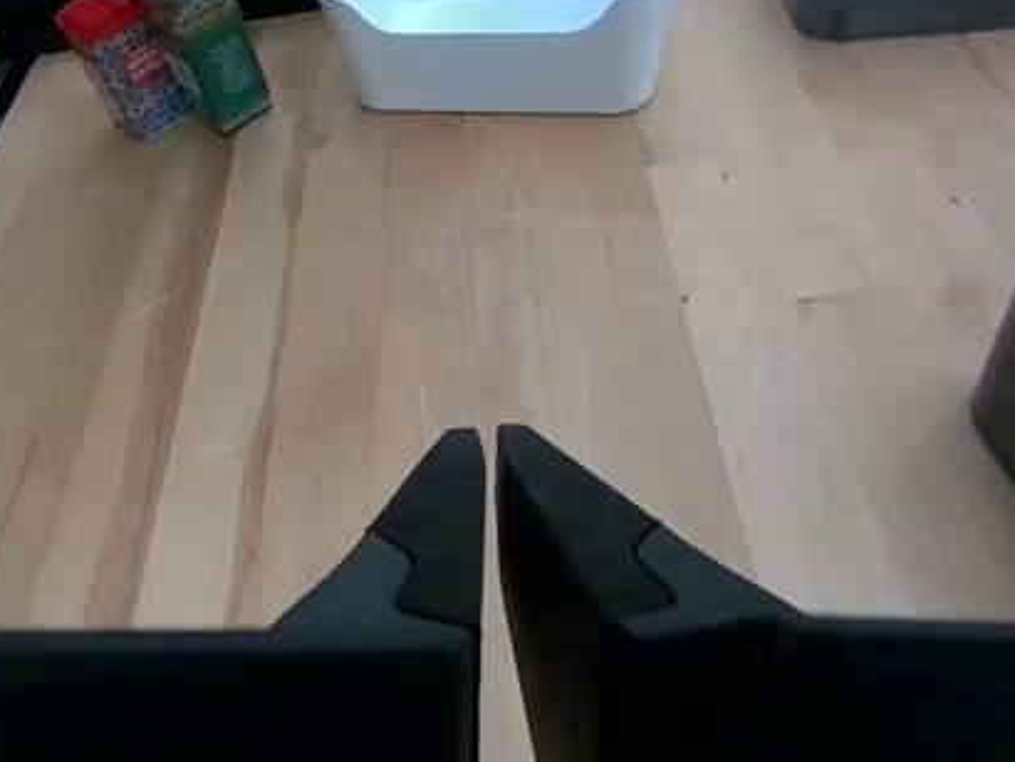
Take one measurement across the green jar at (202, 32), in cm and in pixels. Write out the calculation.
Real size ≈ 4.7 cm
Opposite edges: (166, 49), (241, 15)
Size in pixels = sqrt((241 - 166)^2 + (49 - 15)^2) = 82 px
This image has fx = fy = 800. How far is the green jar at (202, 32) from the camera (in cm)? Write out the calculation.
Distance = focal length * real size / size in pixels = 800 * 4.7 / 82 = 45.9 cm
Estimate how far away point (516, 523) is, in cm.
8.4
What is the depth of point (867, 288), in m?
0.351
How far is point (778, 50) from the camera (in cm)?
46.4
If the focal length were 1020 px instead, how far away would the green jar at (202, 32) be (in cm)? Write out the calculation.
Distance = focal length * real size / size in pixels = 1020 * 4.7 / 82 = 58.5 cm
